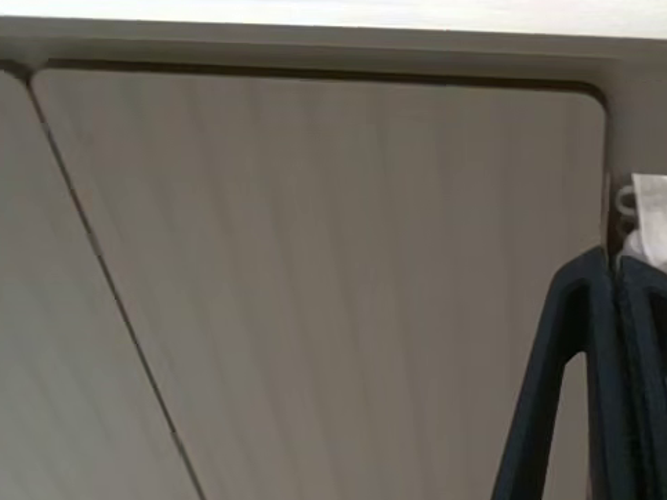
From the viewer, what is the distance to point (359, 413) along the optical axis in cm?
83.4

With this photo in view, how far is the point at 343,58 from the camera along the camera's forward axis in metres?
0.61

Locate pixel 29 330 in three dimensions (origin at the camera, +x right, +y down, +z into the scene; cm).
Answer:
(-26.5, 7.5, 88.4)

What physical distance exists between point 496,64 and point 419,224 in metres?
0.14

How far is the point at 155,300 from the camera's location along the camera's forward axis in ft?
2.66

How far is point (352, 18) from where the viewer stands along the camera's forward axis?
608mm

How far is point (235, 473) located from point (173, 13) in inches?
19.26

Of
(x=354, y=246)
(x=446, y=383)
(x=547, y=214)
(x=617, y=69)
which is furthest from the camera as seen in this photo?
(x=446, y=383)

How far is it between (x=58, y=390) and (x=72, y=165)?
0.945ft

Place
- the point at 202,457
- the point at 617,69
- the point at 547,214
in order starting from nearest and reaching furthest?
the point at 617,69 → the point at 547,214 → the point at 202,457

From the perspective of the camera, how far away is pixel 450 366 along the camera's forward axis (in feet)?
2.50

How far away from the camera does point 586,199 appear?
618mm

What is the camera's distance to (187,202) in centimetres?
72.7

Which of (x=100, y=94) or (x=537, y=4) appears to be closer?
(x=537, y=4)

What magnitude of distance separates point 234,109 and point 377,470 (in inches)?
15.70

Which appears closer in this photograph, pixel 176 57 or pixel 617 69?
pixel 617 69

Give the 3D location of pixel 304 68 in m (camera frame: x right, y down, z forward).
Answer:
(-0.016, -0.120, 0.629)

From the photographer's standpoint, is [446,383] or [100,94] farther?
[446,383]

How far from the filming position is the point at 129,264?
78.9 cm

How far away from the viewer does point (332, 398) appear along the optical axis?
0.83 m

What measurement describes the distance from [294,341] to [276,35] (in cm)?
28.2

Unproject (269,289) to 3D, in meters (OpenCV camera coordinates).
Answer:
(-0.048, 0.033, 0.762)
